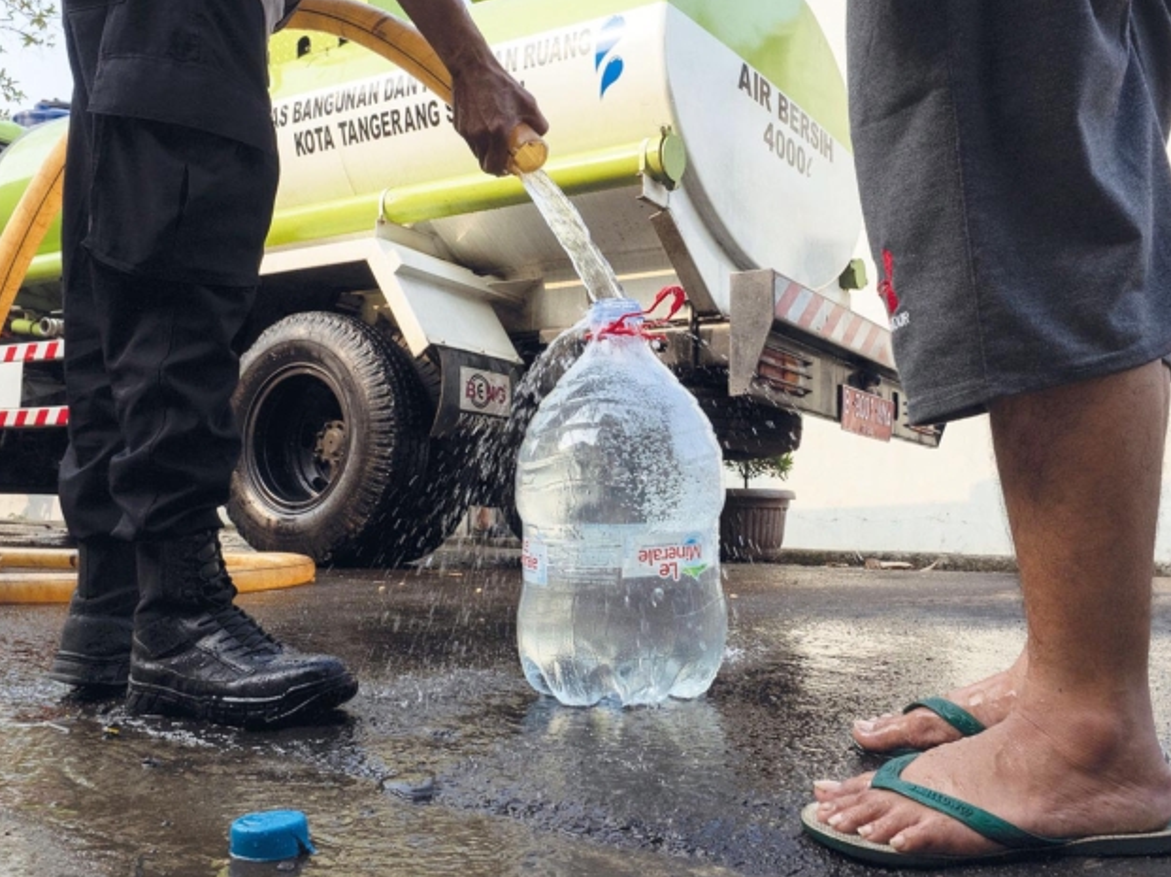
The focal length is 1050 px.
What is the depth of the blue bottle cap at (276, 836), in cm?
101.4
